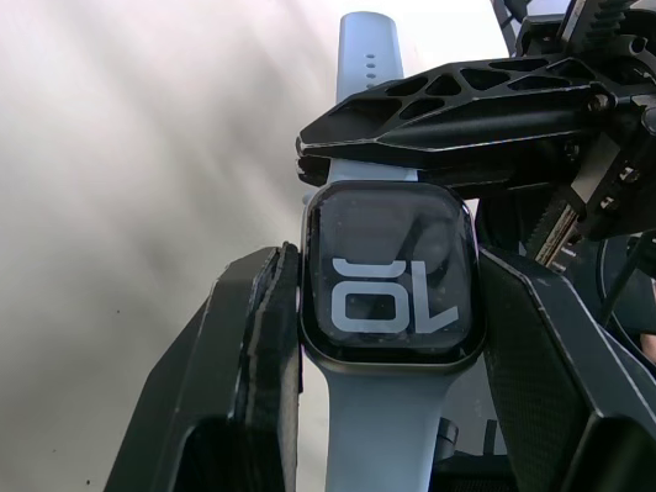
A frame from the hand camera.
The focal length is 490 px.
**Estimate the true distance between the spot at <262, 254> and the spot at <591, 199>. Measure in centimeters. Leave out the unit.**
8.3

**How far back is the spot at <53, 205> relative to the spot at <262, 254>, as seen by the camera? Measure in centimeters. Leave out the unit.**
2.2

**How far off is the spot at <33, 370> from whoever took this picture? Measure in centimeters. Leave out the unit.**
10.4

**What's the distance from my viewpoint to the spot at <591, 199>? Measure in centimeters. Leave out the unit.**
11.7

